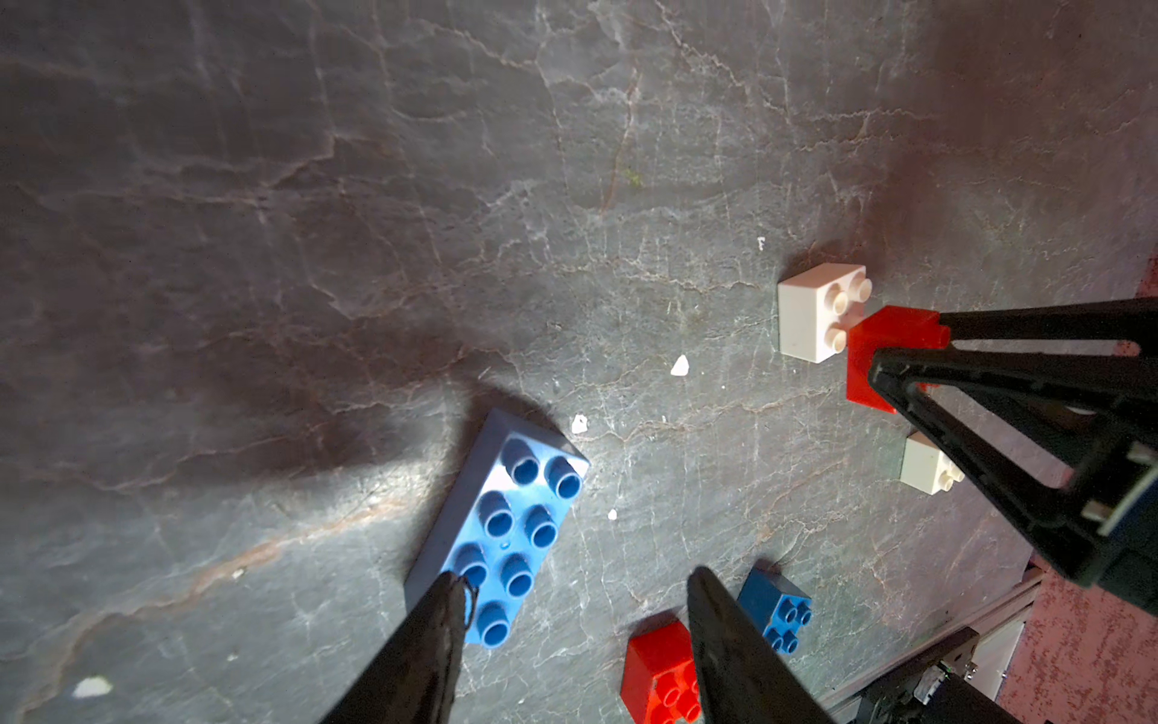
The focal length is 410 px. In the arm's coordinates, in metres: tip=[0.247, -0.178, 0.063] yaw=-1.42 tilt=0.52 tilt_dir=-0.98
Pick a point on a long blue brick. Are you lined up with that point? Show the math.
Long blue brick: at (507, 520)
Where the gripper would land: (525, 511)
Error right in the picture: about -0.007 m
Error up in the picture: about 0.001 m
Picture right, in the arm's axes = (cos(yaw), sin(yaw)) = (cos(-1.42), sin(-1.42)) = (0.150, -0.989)
Picture up, in the arm's axes = (-sin(yaw), cos(yaw)) = (0.989, 0.150)
Move = error right * picture right + error up * picture up = -0.007 * (0.150, -0.989) + 0.001 * (0.989, 0.150) = (0.000, 0.007) m
New position = tip + move = (0.247, -0.178) + (0.000, 0.007) = (0.247, -0.171) m
Length of the move = sqrt(0.000^2 + 0.007^2) = 0.007 m
Lined up (within 0.02 m)? 0.007 < 0.02, so yes
